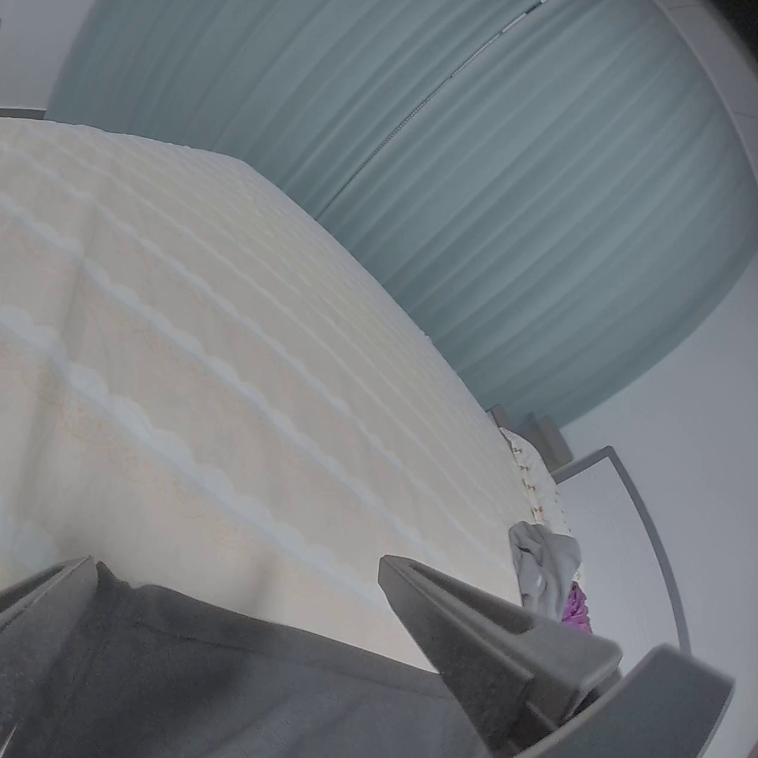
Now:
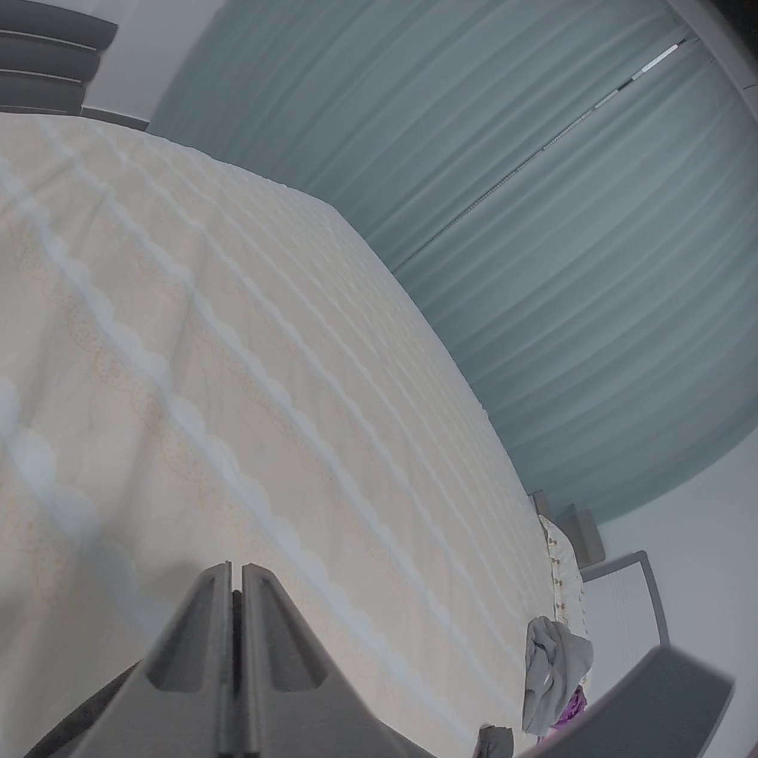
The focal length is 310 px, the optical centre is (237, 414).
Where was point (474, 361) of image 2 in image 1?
[410, 291]
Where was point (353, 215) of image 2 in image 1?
[267, 168]
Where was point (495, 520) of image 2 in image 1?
[454, 437]
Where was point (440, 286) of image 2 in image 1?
[365, 223]
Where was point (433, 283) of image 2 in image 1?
[357, 221]
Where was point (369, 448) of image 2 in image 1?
[300, 383]
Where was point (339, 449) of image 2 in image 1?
[265, 388]
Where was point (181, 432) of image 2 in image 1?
[81, 397]
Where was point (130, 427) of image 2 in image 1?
[25, 402]
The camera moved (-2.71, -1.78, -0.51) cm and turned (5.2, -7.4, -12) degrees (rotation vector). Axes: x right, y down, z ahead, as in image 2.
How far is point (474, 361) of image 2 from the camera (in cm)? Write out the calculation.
Same point in image 1: (410, 291)
Lens distortion: too large to triangulate
Estimated depth ≈ 112.1 cm
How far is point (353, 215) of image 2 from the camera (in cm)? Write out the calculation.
Same point in image 1: (267, 168)
Lens distortion: too large to triangulate
Estimated depth ≈ 113.5 cm
